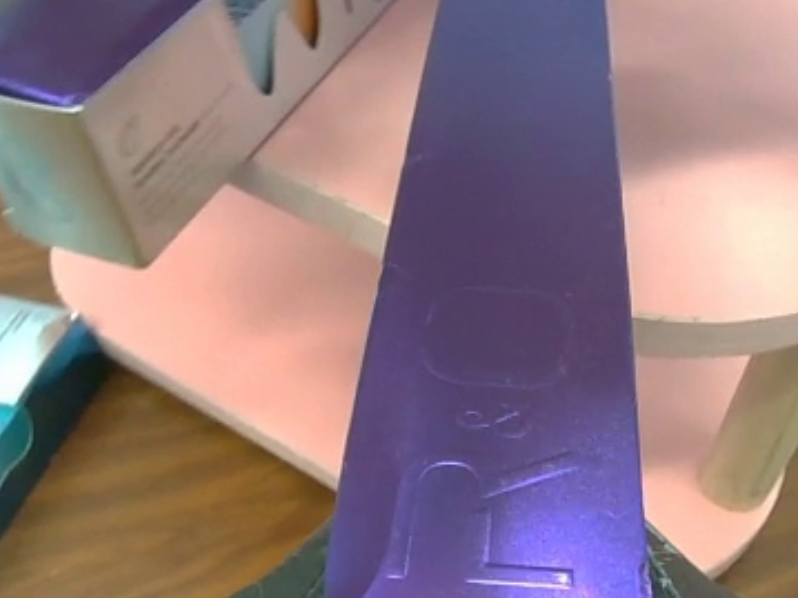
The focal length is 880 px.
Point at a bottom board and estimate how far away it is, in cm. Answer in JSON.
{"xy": [245, 319], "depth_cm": 42.9}
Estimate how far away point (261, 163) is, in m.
0.244
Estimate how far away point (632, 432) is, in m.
0.121
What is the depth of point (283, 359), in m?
0.416
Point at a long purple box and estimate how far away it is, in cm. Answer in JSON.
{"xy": [487, 561], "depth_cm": 10.7}
